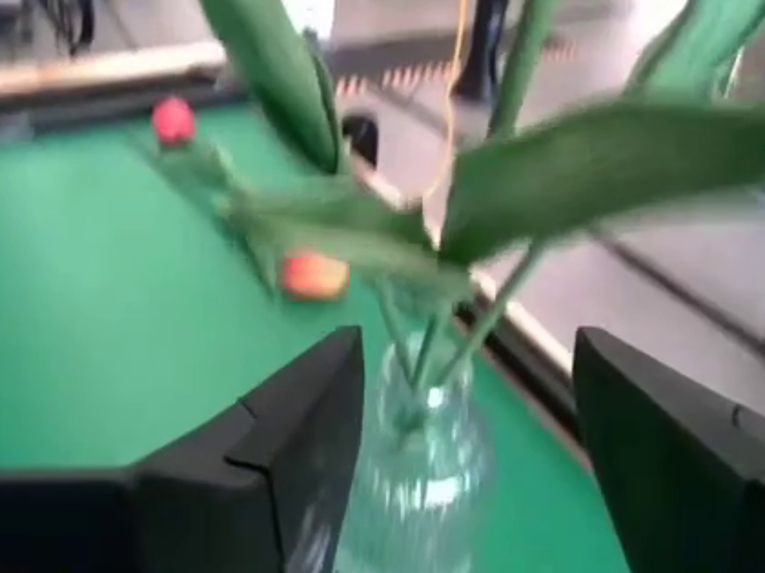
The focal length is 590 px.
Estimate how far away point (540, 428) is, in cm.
34.1
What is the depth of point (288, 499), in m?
0.063
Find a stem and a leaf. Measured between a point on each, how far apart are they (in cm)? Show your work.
Stem: at (490, 317), depth ~ 17.7 cm
Leaf: at (629, 153), depth ~ 11.0 cm
Gap across the image ~ 4.2 cm
Depth gap = 17.7 - 11.0 = 6.7 cm
Total distance = sqrt(gap across the image**2 + depth gap**2) = sqrt(4.2**2 + 6.7**2) = 7.9 cm
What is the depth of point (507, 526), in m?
0.292
